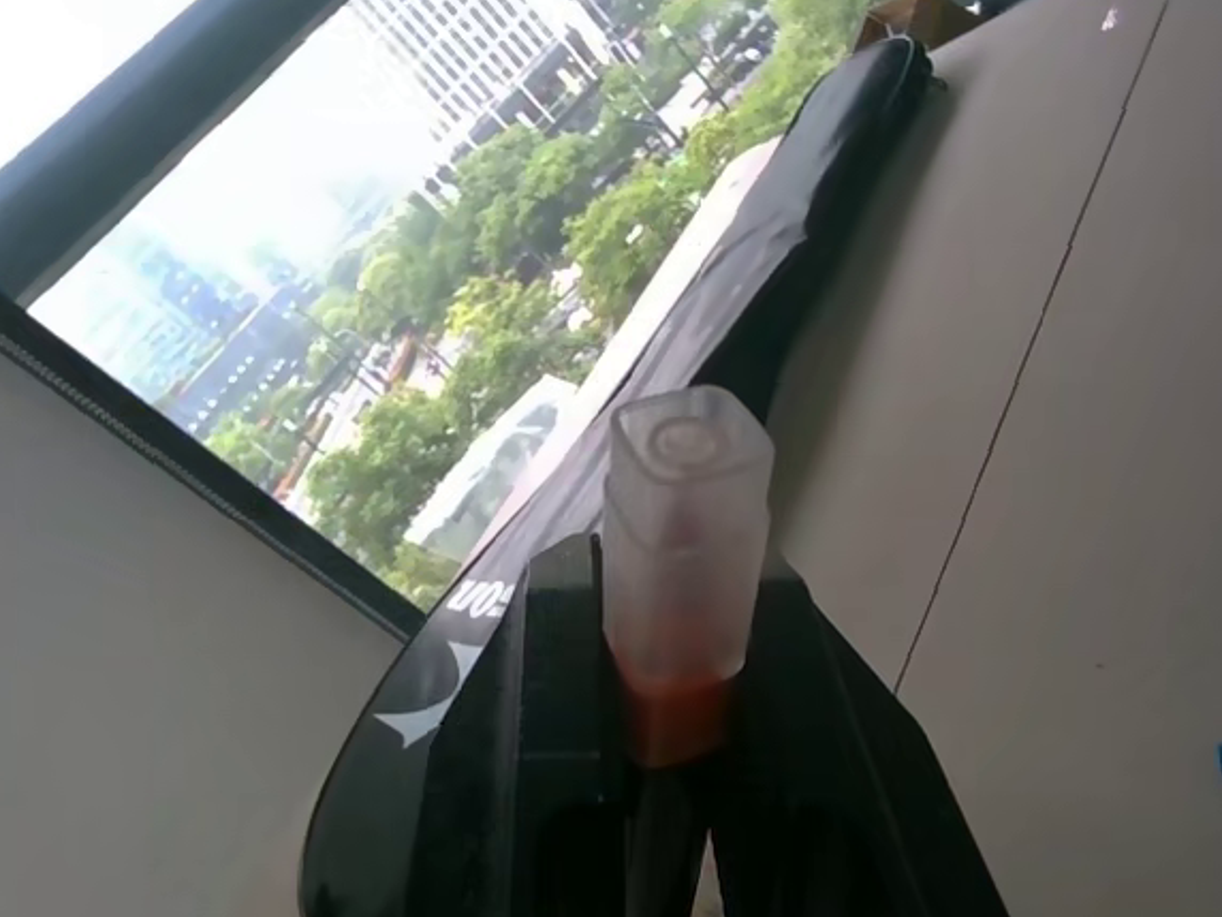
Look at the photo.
How wide is the orange pen, so I know how far to open the claw (metres)?
=> approx. 0.012m
Longest side of the orange pen — how long (metres)?
=> approx. 0.030m
